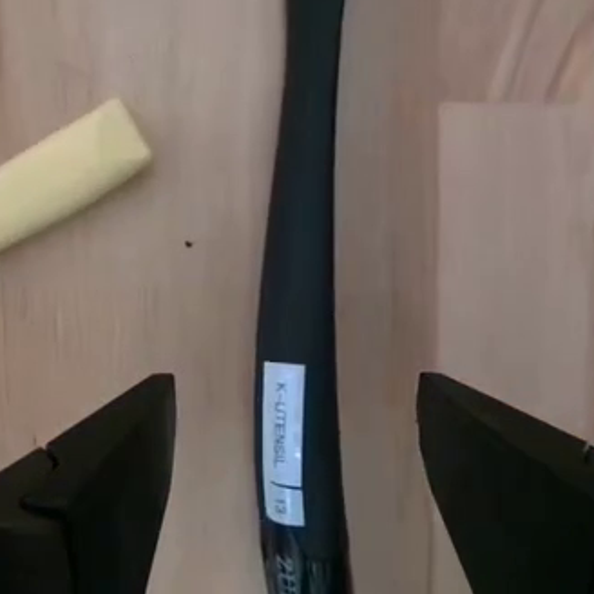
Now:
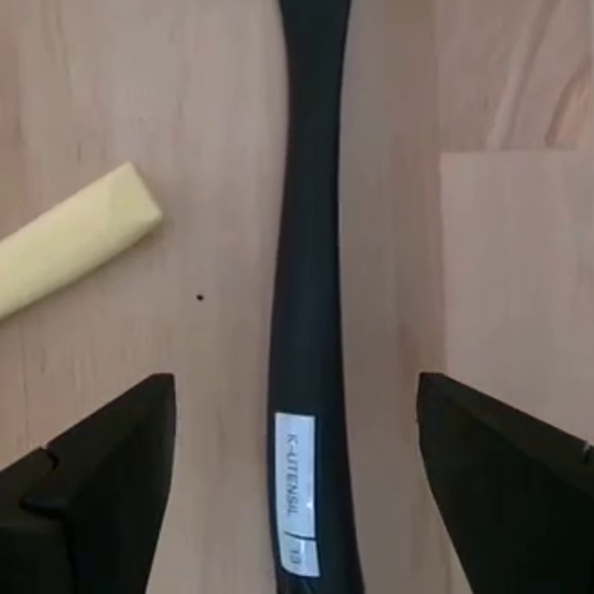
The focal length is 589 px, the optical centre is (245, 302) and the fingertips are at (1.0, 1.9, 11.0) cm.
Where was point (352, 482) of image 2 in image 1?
[338, 438]
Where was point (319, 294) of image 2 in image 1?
[313, 244]
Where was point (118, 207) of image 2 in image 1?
[106, 144]
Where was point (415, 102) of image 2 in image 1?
[416, 49]
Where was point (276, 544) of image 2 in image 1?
[261, 493]
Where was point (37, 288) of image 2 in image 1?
[20, 228]
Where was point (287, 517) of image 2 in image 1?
[273, 466]
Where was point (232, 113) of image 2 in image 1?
[227, 51]
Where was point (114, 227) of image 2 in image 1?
[103, 165]
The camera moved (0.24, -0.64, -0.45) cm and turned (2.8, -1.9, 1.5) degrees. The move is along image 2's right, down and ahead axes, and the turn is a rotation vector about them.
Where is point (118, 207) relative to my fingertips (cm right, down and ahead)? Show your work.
In image 1: (106, 144)
Lens distortion: small
With the camera's turn undone = (106, 144) rotated by (-2.8, 1.9, -1.5) degrees = (124, 179)
Disparity in y = 179 − 207 = -28 px
Pixels from centre = 179 − 302 = -123 px
Depth = (focal length × move down − pixels from centre × move ahead) / disparity = (589 × (-0.64) − (-123) × (-0.45)) / (-28) = (-376.96 − 55.35) / (-28) = -432.31 / (-28) = 15.4 cm
Right of the camera = (x − centre x) × depth / focal length = (118 − 245) × 15.4 / 589 = -3.3 cm
Down from the camera = (y − centre y) × depth / focal length = (207 − 302) × 15.4 / 589 = -2.5 cm
From the fingertips = (right, down, depth) − fingertips = (-3.3, -2.5, 15.4) − (1.0, 1.9, 11.0) = (-4.3, -4.4, 4.4) cm
Would the fingertips close on that exact spot? no
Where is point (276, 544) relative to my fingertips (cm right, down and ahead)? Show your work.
In image 1: (261, 493)
Lens distortion: small
With the camera's turn undone = (261, 493) rotated by (-2.8, 1.9, -1.5) degrees = (286, 525)
Disparity in y = 525 − 544 = -19 px
Pixels from centre = 525 − 302 = 223 px
Depth = (focal length × move down − pixels from centre × move ahead) / disparity = (589 × (-0.64) − 223 × (-0.45)) / (-19) = (-376.96 − (-100.35)) / (-19) = -276.61 / (-19) = 14.6 cm
Right of the camera = (x − centre x) × depth / focal length = (276 − 245) × 14.6 / 589 = 0.8 cm
Down from the camera = (y − centre y) × depth / focal length = (544 − 302) × 14.6 / 589 = 6.0 cm
From the fingertips = (right, down, depth) − fingertips = (0.8, 6.0, 14.6) − (1.0, 1.9, 11.0) = (-0.2, 4.1, 3.6) cm
Would the fingertips close on that exact spot? no
